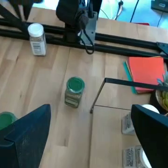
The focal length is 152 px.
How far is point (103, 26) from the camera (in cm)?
62.8
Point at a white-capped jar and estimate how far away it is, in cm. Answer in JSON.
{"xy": [36, 39], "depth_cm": 45.6}
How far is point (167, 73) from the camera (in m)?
0.440
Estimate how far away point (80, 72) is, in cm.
51.1
